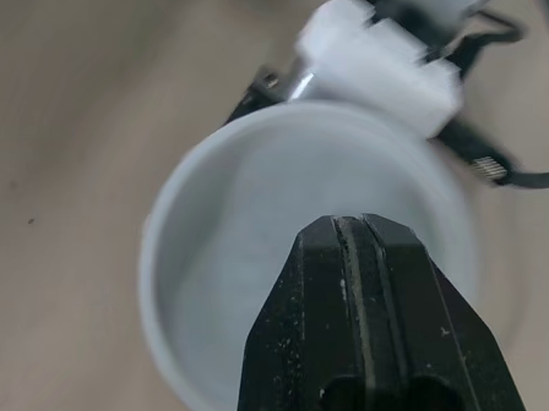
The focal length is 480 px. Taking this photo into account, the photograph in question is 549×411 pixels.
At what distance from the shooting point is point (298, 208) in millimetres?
111

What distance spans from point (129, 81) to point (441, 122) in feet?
0.50

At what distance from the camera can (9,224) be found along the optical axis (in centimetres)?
20.5

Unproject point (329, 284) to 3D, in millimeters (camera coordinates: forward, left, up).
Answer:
(67, -8, -11)

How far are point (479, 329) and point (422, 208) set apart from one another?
4.9 cm

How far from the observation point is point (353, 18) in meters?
0.13

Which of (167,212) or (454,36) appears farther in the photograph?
(454,36)

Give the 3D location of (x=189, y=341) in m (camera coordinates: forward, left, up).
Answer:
(0.102, 0.017, -0.028)

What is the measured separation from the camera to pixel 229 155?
105mm

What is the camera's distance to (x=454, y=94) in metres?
0.13

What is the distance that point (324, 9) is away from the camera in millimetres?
135

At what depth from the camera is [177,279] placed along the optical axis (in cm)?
10.5

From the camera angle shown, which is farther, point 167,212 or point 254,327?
point 167,212

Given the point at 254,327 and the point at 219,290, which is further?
the point at 219,290

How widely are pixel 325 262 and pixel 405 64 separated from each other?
76mm

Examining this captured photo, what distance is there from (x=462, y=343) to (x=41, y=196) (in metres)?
0.19

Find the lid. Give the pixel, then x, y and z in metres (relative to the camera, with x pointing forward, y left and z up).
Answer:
(233, 257), at (0.109, 0.009, -0.012)

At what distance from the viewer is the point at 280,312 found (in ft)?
0.22
